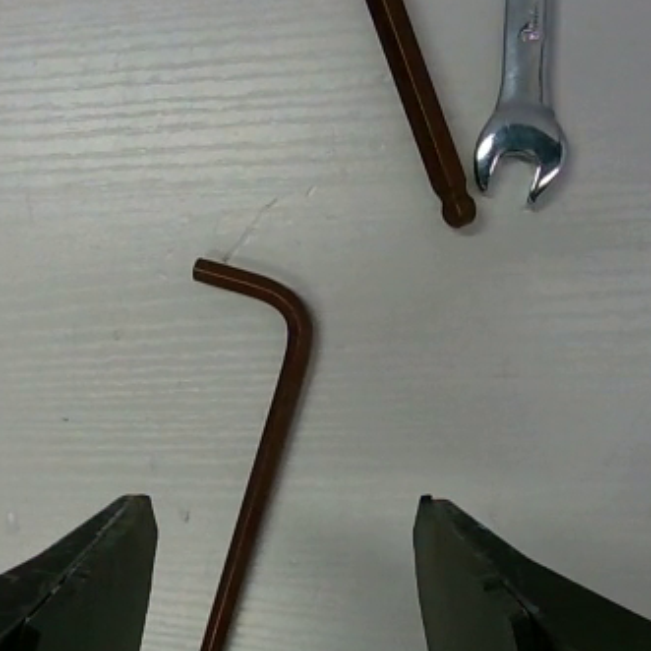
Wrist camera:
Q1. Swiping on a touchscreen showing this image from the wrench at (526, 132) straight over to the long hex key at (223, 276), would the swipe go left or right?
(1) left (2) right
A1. 1

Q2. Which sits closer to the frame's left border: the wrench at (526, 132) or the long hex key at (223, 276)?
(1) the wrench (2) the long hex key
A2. 2

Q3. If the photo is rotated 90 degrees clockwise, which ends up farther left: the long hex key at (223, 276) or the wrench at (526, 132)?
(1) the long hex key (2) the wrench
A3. 1

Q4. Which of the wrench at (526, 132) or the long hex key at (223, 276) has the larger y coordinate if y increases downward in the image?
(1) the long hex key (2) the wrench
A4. 1

